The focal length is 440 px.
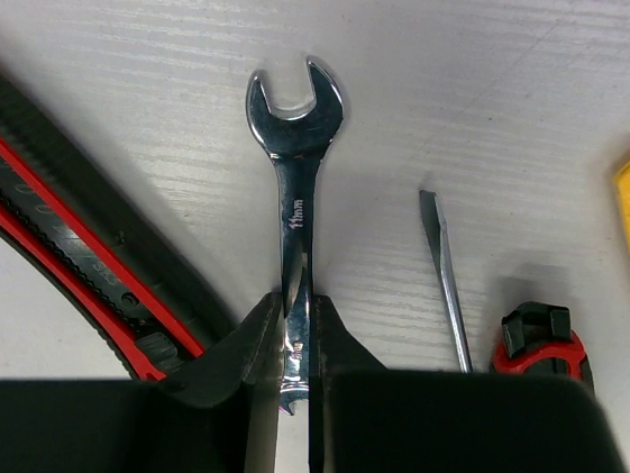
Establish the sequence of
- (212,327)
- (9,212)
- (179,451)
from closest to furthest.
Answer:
(179,451) < (9,212) < (212,327)

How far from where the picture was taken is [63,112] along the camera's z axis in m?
0.114

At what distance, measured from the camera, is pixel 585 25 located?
0.099m

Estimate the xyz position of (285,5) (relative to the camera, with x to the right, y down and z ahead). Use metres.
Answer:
(-0.007, -0.052, 0.099)

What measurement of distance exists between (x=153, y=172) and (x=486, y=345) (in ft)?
0.407

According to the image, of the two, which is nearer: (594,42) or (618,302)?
(594,42)

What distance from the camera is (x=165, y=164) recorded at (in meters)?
0.121

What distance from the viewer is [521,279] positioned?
0.138m

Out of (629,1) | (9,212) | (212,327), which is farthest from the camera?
(212,327)

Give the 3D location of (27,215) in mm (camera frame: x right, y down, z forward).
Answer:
(-79, -6, 119)

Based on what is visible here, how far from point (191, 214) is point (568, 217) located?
109mm

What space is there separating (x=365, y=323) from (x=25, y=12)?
127 millimetres

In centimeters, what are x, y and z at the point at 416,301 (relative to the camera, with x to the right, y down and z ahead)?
(3.3, 2.2, 14.5)

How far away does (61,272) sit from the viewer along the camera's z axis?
123 millimetres

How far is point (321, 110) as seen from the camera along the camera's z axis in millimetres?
111

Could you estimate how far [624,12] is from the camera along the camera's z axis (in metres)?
0.098

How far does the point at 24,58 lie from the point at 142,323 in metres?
0.077

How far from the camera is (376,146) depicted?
0.382ft

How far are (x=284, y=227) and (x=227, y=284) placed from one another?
31 mm

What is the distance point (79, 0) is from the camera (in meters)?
0.100

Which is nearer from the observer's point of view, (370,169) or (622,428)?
(370,169)

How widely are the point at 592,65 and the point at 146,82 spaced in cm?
10.7

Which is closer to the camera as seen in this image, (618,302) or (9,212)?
(9,212)
